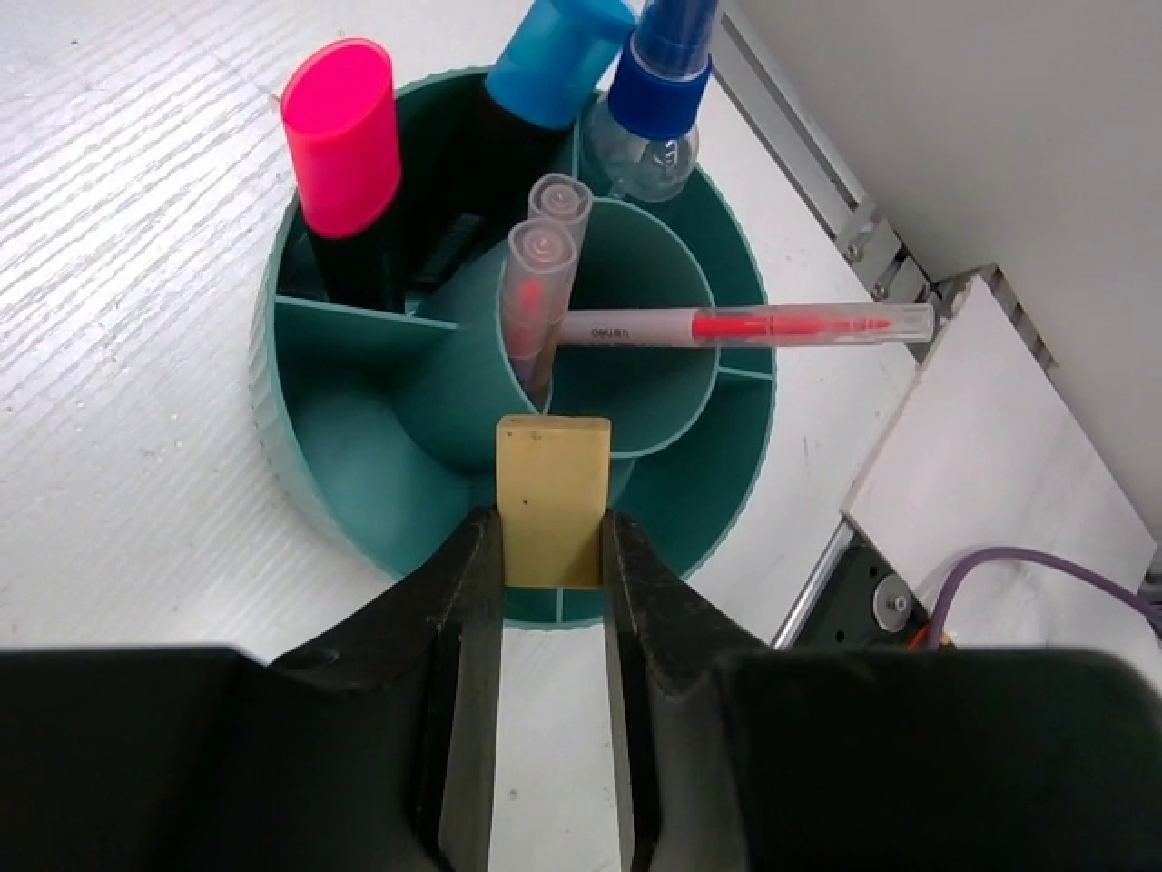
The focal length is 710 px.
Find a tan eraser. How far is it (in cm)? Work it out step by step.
Location: (556, 491)
Opposite edges: (553, 416), (553, 587)
Size in the image = 587 − 416 = 171 px
Real size ≈ 3.5 cm
Depth = focal length × real size ÷ size in the image = 710 × 3.5 ÷ 171 = 14.5 cm
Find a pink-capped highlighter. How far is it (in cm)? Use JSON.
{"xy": [342, 138], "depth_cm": 13.1}
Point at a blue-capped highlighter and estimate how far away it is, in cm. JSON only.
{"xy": [556, 57], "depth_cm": 16.9}
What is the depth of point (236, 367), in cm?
23.4
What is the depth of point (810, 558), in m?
0.36
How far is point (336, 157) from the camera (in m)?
0.14
